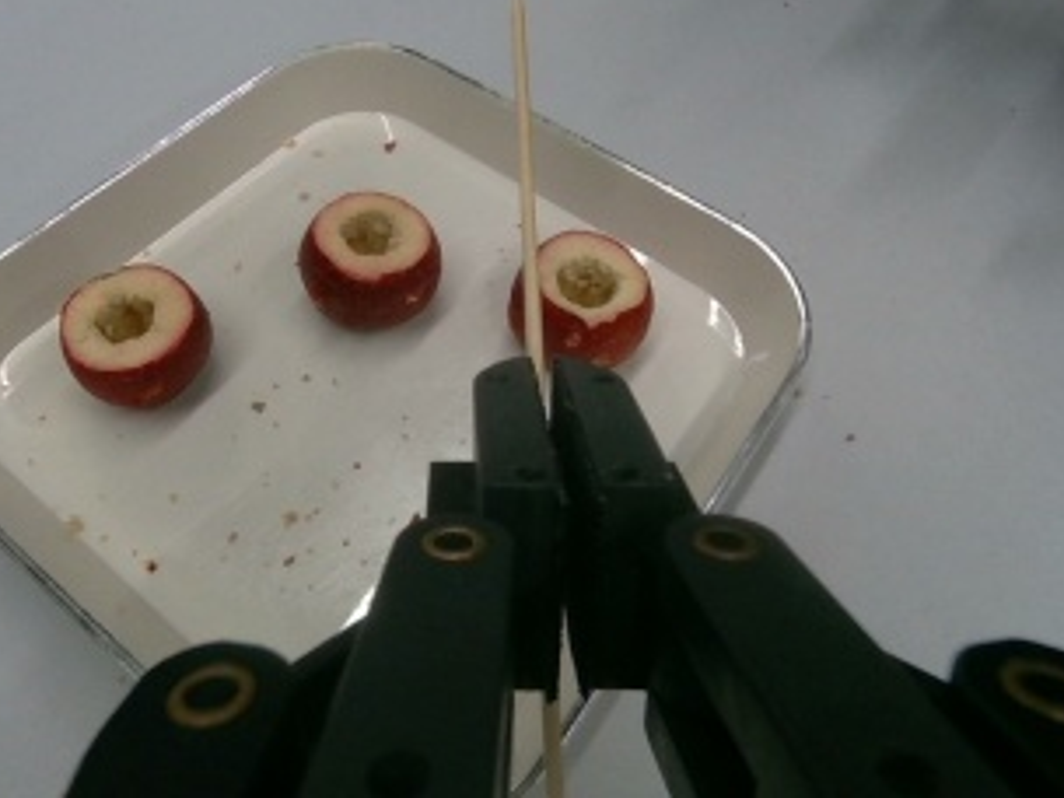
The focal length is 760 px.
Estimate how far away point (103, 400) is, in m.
0.156
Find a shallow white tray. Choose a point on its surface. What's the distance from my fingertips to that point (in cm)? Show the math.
Where the fingertips would meet: at (527, 428), depth ~ 11.4 cm
Shallow white tray: at (201, 516), depth ~ 15.1 cm
Ahead = object depth - fingertip depth = 15.1 - 11.4 = 3.7 cm
Right of the fingertips ~ -6.2 cm
Down from the fingertips ~ 2.0 cm
Total distance = sqrt(ahead**2 + right**2 + down**2) = sqrt(3.7**2 + (-6.2)**2 + 2.0**2) = 7.5 cm
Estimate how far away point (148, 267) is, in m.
0.159
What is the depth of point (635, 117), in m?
0.223
